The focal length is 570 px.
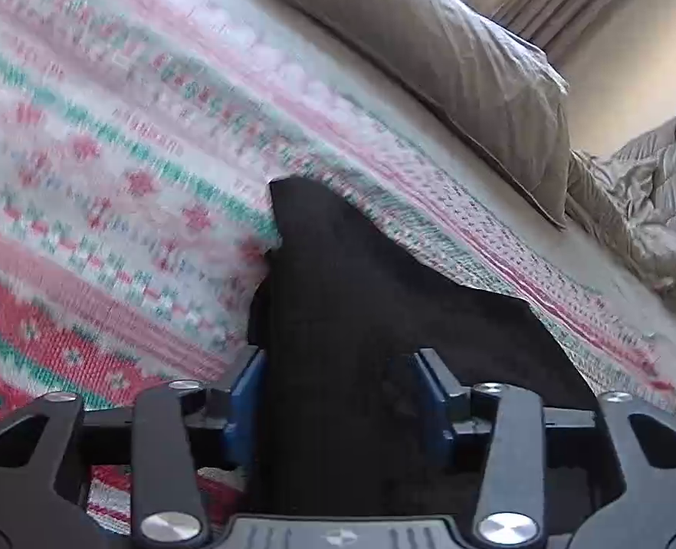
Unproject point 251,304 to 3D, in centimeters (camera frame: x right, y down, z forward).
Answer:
(-3.6, 1.2, 23.6)

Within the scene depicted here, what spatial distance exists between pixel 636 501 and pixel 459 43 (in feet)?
2.511

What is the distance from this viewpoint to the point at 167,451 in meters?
0.081

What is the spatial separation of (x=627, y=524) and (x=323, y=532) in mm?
37

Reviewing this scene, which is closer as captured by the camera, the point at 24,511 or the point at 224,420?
the point at 24,511

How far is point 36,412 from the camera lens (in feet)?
0.286

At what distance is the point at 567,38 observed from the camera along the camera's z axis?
2.177m

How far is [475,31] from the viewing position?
0.750m

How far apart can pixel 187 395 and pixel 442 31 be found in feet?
2.396

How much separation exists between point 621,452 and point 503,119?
30.25 inches

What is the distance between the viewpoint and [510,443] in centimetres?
8.4

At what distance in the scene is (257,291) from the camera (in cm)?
24.3

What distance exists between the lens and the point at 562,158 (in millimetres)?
815

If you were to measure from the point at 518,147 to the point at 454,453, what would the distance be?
2.490 feet

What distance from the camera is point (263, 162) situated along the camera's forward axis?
0.335 m

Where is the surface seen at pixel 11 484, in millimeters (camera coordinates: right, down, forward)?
(-45, 30, 65)

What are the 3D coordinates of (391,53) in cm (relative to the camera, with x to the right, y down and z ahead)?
(6.9, -28.7, 70.4)

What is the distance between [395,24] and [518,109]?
0.745 feet

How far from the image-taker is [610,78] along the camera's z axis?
210.1cm
